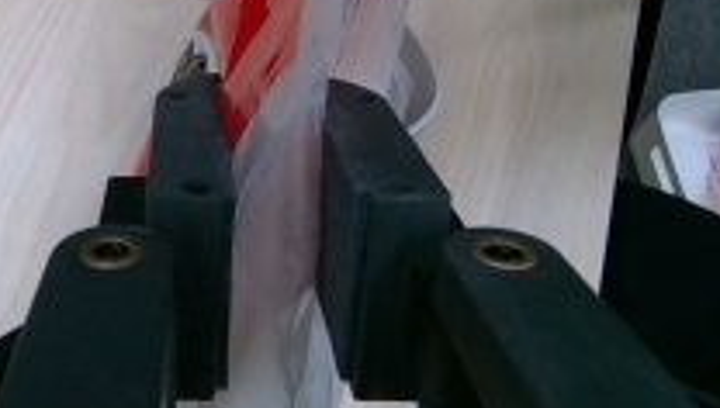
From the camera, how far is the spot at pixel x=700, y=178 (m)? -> approx. 1.065 m
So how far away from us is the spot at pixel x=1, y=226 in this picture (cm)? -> approx. 32.8 cm
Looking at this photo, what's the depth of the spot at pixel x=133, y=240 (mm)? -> approx. 76 mm
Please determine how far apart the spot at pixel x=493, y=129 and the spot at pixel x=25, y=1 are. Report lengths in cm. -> approx. 25.4 cm
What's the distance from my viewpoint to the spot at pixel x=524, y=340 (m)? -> approx. 0.069 m
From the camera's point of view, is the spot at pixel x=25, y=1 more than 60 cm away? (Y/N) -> N
